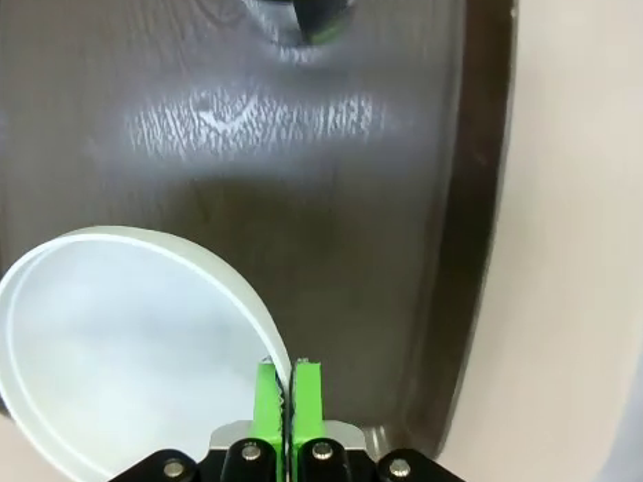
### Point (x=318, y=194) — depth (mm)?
250

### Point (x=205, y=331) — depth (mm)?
159

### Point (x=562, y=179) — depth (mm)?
257

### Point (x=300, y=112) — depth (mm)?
239

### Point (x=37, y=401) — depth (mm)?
157

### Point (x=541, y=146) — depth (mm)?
252

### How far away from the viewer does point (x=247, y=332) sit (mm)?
156

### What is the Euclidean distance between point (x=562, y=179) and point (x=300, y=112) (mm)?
149

